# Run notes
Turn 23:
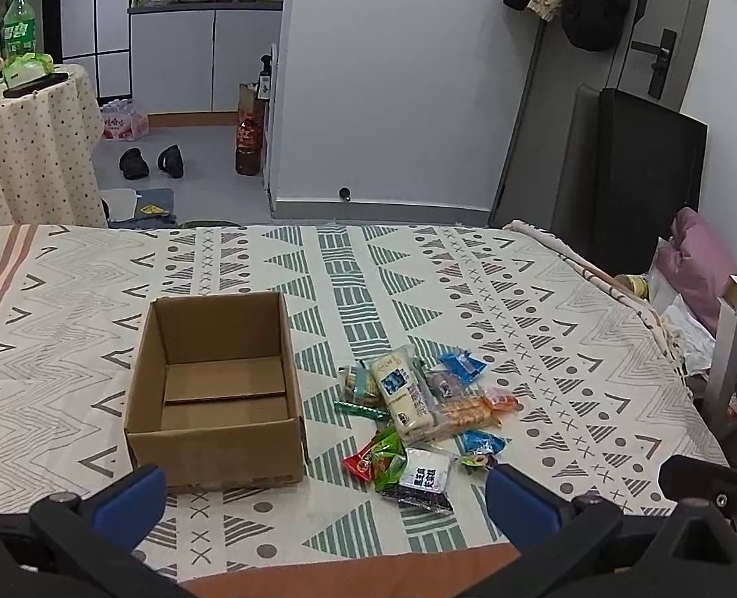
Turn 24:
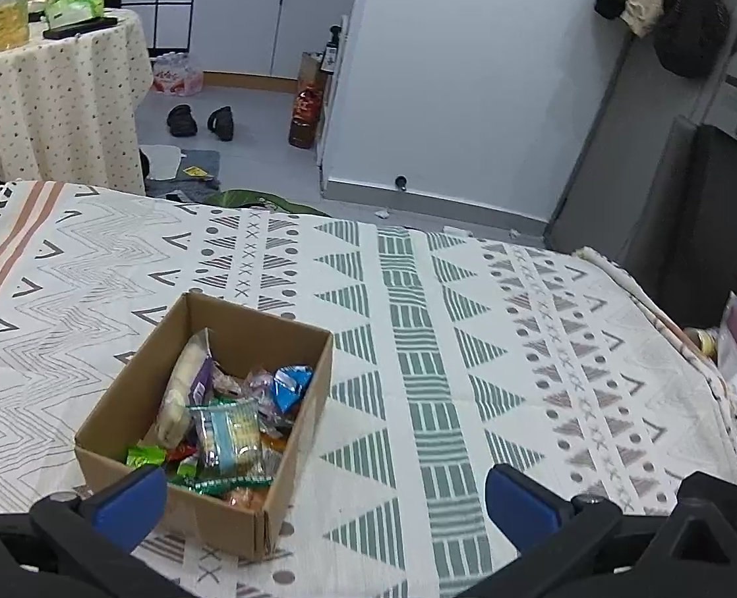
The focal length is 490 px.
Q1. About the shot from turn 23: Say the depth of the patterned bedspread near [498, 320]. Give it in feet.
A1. 2.4

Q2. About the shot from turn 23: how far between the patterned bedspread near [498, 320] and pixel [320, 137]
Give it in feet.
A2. 4.0

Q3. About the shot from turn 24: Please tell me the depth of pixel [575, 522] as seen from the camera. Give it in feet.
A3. 0.3

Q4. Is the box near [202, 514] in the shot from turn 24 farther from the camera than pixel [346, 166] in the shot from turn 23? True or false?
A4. false

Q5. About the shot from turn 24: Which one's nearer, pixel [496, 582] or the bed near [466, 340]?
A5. pixel [496, 582]

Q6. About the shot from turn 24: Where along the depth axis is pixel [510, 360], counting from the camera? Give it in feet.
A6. 2.0

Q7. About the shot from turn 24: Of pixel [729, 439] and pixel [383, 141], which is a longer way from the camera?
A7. pixel [383, 141]

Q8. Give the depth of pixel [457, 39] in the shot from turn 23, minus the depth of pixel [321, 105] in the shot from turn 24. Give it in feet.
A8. -1.2

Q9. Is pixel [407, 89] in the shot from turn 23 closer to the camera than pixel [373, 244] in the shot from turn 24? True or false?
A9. false

